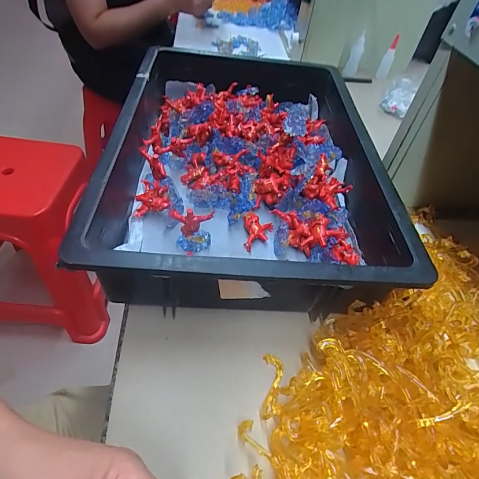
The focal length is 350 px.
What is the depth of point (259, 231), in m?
0.400
